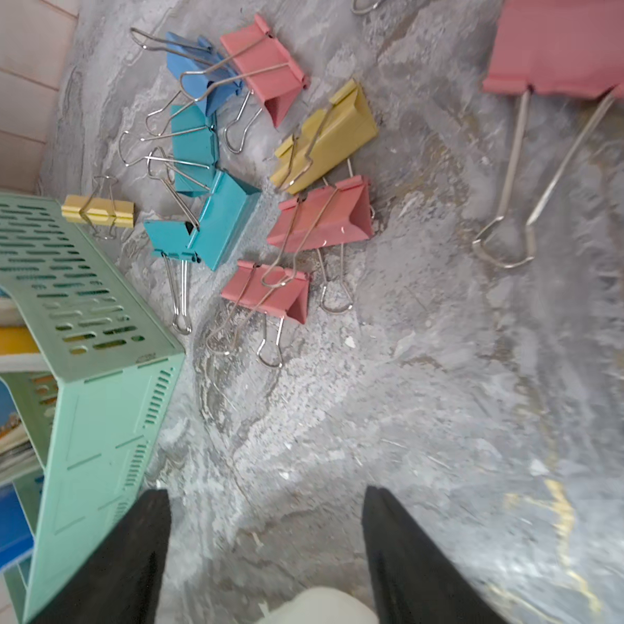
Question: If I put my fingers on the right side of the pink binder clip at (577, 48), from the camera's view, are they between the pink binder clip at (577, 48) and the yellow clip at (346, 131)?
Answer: no

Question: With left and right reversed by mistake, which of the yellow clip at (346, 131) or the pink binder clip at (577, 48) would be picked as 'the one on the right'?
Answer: the yellow clip

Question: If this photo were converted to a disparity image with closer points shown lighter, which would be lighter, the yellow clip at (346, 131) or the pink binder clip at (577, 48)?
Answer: the pink binder clip

